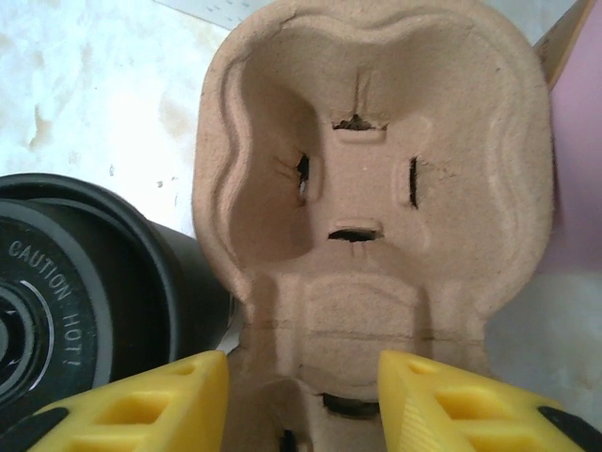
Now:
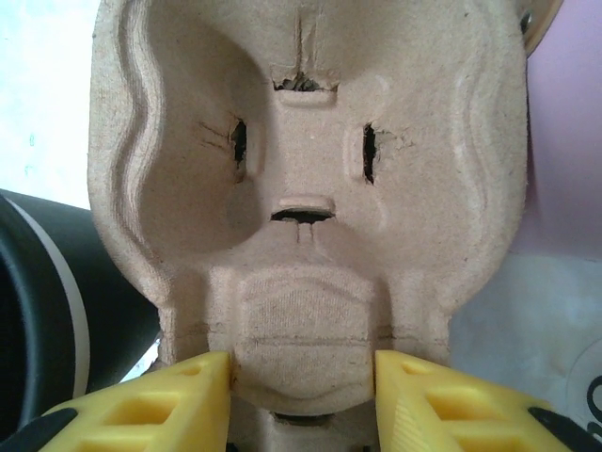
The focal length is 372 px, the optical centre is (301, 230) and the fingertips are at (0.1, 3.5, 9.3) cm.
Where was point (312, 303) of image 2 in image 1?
[366, 305]
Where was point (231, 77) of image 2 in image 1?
[297, 119]
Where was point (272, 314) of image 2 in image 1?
[332, 312]
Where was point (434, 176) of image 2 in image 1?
[471, 202]
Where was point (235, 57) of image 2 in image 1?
[301, 103]
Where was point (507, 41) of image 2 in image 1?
[533, 91]
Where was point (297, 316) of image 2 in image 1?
[353, 315]
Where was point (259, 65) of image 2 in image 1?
[320, 109]
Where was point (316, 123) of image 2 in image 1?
[368, 157]
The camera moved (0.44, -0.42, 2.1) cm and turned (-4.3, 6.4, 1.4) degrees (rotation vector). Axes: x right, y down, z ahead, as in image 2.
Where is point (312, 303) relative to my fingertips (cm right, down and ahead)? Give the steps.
Same point in image 1: (366, 305)
Lens distortion: small
With the camera's turn undone = (366, 305) rotated by (4.3, -6.4, -1.4) degrees = (325, 274)
Disparity in y = 274 − 303 = -29 px
Pixels from centre = 274 − 230 = 44 px
Depth = (focal length × move down − pixels from centre × move ahead) / disparity = (372 × (-0.42) − 44 × 2.1) / (-29) = (-156.24 − 92.4) / (-29) = -248.64 / (-29) = 8.6 cm
Right of the camera = (x − centre x) × depth / focal length = (312 − 301) × 8.6 / 372 = 0.3 cm
Down from the camera = (y − centre y) × depth / focal length = (303 − 230) × 8.6 / 372 = 1.7 cm
Offset = (right, down, depth) − fingertips = (0.3, 1.7, 8.6) − (0.1, 3.5, 9.3) = (0.2, -1.8, -0.7) cm
Would closing now pinch that exact spot? no
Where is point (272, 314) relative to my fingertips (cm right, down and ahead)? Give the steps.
Same point in image 1: (332, 312)
Lens distortion: small
With the camera's turn undone = (332, 312) rotated by (4.3, -6.4, -1.4) degrees = (292, 283)
Disparity in y = 283 − 314 = -31 px
Pixels from centre = 283 − 230 = 53 px
Depth = (focal length × move down − pixels from centre × move ahead) / disparity = (372 × (-0.42) − 53 × 2.1) / (-31) = (-156.24 − 111.3) / (-31) = -267.54 / (-31) = 8.6 cm
Right of the camera = (x − centre x) × depth / focal length = (272 − 301) × 8.6 / 372 = -0.7 cm
Down from the camera = (y − centre y) × depth / focal length = (314 − 230) × 8.6 / 372 = 1.9 cm
Offset = (right, down, depth) − fingertips = (-0.7, 1.9, 8.6) − (0.1, 3.5, 9.3) = (-0.8, -1.6, -0.7) cm
Would closing now pinch that exact spot? maybe
